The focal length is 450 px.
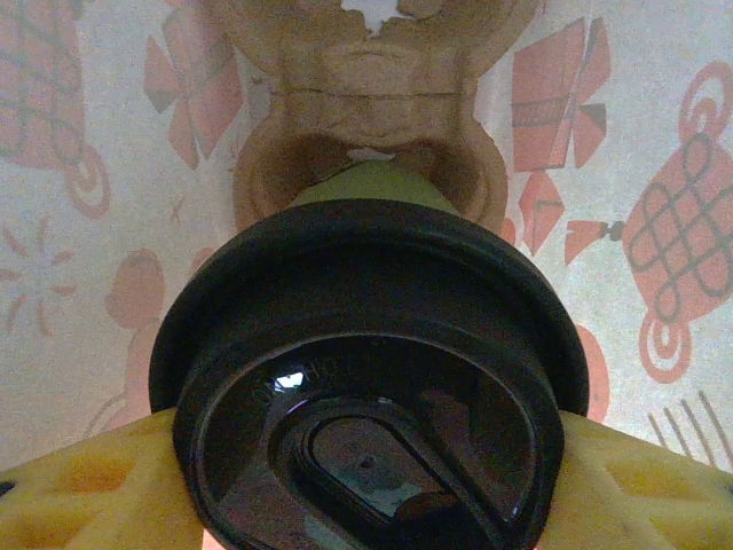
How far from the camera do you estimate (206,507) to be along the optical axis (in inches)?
3.18

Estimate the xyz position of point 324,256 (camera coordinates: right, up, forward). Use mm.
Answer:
(-7, 3, 77)

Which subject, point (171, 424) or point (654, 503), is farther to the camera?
point (171, 424)

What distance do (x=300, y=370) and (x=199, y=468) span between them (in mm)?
26

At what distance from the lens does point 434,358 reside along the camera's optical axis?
7.0 centimetres

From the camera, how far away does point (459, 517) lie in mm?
82

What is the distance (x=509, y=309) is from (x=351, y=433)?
0.035 metres

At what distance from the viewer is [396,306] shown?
6.6cm

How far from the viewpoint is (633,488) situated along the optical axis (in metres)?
0.068

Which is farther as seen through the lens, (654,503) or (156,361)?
(156,361)

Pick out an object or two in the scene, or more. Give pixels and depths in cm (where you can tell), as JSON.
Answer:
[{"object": "moulded pulp cup carrier", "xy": [367, 115]}, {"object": "coffee cup", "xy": [372, 379], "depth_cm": 7.2}]

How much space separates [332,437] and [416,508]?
0.022m

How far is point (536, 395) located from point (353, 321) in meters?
0.031

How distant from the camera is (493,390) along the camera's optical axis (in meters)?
0.072

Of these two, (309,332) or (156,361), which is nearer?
(309,332)

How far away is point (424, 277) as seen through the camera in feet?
0.240

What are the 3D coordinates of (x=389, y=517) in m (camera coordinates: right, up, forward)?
(0.005, -0.045, 0.083)

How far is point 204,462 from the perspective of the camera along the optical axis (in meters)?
0.077
